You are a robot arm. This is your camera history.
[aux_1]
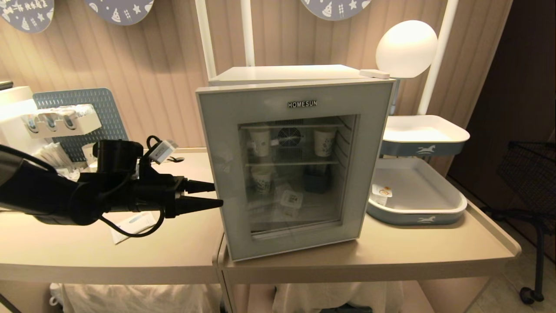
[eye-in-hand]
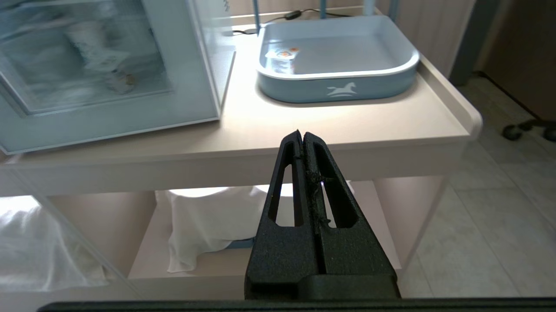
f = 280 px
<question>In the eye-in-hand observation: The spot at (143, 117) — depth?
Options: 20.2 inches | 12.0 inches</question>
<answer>20.2 inches</answer>
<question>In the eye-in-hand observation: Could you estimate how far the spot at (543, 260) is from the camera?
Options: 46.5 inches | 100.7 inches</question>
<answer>46.5 inches</answer>
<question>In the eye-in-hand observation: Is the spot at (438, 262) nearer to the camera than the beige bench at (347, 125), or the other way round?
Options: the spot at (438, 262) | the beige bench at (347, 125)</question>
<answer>the beige bench at (347, 125)</answer>
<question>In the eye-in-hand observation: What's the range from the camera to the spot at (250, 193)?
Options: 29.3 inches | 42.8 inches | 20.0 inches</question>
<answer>29.3 inches</answer>
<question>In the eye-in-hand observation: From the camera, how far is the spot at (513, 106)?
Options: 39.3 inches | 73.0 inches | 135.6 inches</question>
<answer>73.0 inches</answer>
